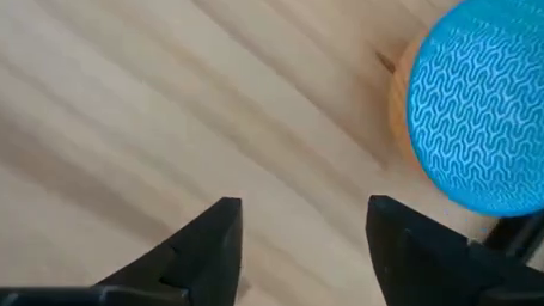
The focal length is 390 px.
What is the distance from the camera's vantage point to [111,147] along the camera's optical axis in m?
0.23

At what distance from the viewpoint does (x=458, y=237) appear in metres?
0.08

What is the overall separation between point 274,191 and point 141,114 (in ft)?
0.31

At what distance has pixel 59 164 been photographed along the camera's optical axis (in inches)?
8.92

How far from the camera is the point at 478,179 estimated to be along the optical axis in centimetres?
20.2

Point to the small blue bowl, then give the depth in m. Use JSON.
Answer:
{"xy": [509, 102], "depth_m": 0.200}

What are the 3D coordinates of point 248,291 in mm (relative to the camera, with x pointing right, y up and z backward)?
(-15, -89, -253)

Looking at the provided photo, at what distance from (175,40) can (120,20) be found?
3.3cm

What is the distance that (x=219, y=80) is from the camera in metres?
0.24

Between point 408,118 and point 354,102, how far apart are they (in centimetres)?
6.5

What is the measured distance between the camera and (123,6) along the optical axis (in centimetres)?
22.6

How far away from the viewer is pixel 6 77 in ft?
0.71

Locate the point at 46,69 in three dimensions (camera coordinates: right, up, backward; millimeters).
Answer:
(-130, 48, -221)

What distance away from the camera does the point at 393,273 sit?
9.0 centimetres

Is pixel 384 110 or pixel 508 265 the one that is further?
pixel 384 110

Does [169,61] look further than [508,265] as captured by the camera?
Yes

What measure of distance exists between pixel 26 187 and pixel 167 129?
0.284 feet
